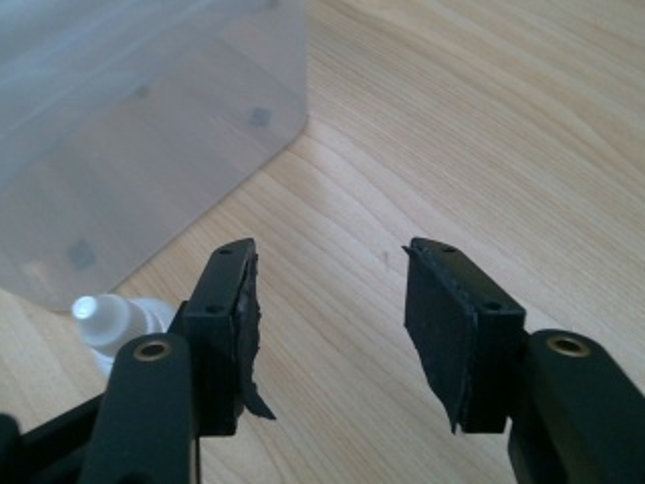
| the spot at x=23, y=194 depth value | 131 mm |
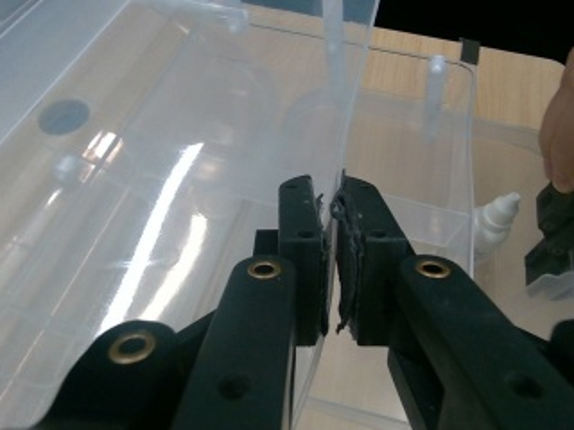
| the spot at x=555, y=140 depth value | 187 mm |
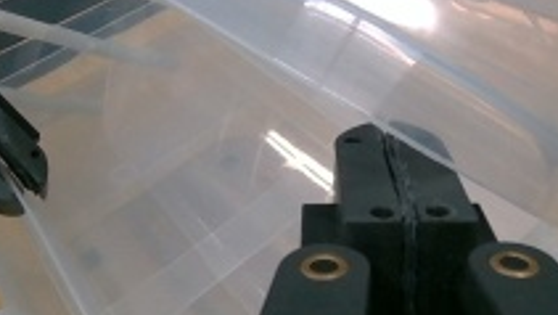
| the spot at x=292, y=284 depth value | 68 mm |
